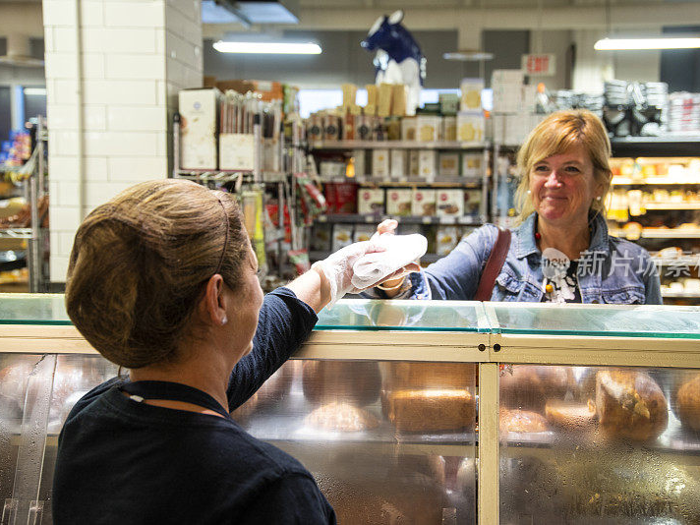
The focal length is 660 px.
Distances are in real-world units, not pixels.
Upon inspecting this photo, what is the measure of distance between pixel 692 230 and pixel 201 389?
6.25 m

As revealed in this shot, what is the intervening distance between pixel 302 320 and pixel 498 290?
1113 mm

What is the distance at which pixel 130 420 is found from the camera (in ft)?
2.87

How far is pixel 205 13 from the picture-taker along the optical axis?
8.70 m

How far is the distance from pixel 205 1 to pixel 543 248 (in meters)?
7.42

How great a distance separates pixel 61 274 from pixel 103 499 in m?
4.60

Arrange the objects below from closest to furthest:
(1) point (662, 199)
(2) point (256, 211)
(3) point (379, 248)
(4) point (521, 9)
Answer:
(3) point (379, 248) → (2) point (256, 211) → (1) point (662, 199) → (4) point (521, 9)

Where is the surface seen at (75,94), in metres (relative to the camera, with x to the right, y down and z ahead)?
(-1.99, -1.22, 4.87)

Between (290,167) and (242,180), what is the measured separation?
108 centimetres

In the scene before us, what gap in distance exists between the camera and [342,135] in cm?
711

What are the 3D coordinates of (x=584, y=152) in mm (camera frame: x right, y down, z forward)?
(764, -357, 2146)

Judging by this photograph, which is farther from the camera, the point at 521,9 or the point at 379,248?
the point at 521,9

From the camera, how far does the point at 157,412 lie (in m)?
0.88

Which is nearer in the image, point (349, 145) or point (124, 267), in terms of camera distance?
point (124, 267)

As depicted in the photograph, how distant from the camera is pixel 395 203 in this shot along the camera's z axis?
283 inches

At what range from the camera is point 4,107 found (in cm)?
1369

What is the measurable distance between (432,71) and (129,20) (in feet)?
31.5

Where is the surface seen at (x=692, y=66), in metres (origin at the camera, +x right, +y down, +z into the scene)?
(6.83, -3.91, 13.10)

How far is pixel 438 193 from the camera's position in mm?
7046

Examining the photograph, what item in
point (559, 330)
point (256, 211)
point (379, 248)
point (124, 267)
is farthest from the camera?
point (256, 211)

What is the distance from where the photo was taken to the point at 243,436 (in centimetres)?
88

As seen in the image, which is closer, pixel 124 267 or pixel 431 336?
pixel 124 267

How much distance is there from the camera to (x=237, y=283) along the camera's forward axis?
933 mm
